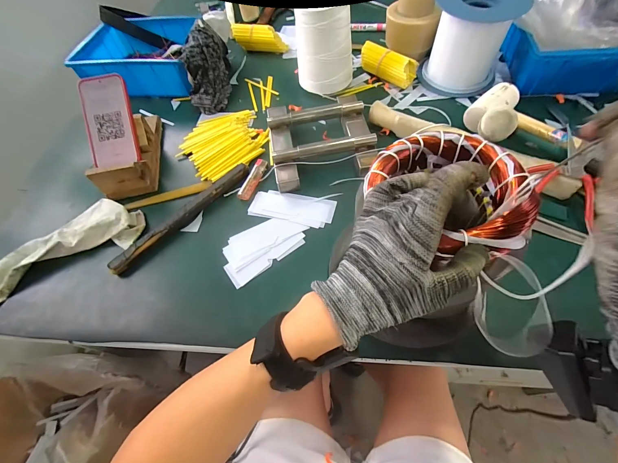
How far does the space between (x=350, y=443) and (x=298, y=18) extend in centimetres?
109.9

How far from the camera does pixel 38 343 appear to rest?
2.517ft

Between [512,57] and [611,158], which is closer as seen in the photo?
[611,158]

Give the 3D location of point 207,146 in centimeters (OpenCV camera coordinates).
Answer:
(-19.3, -16.2, 55.5)

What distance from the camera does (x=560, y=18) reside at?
470 mm

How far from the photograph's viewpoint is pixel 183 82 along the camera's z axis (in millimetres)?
617

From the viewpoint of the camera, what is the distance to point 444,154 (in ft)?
0.93

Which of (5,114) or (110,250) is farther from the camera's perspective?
(5,114)

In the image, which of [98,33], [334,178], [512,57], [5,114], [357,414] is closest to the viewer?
[334,178]

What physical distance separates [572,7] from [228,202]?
2.091 feet

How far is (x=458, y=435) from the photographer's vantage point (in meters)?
0.47

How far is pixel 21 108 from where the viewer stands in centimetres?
123.0

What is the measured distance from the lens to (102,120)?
51.6 cm

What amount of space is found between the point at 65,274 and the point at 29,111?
131.3 centimetres

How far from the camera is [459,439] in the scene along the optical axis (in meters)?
0.47

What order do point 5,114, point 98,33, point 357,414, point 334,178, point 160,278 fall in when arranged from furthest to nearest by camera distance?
point 5,114, point 357,414, point 98,33, point 334,178, point 160,278

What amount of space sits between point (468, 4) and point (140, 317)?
2.383 ft

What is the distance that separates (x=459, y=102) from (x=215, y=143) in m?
0.47

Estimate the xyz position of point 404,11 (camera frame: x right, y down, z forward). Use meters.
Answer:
(0.190, -0.440, 0.584)

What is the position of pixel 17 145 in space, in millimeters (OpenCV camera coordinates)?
(-1184, -351, 1188)

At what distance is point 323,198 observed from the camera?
478 millimetres

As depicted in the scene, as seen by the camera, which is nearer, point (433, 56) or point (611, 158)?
point (611, 158)

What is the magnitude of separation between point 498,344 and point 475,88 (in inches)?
21.43
